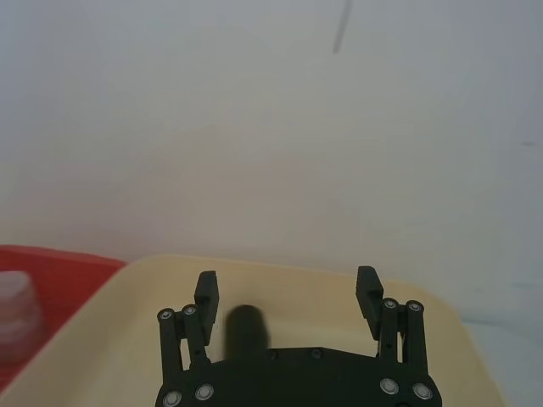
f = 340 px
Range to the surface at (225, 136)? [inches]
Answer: 15.2 inches
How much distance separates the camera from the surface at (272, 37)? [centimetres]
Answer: 32.7 centimetres
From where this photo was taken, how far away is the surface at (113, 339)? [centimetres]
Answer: 34.0 centimetres
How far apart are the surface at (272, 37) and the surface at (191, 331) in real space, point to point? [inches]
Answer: 11.4 inches
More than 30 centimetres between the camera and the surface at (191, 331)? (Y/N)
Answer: N
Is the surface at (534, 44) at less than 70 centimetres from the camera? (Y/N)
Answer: Y
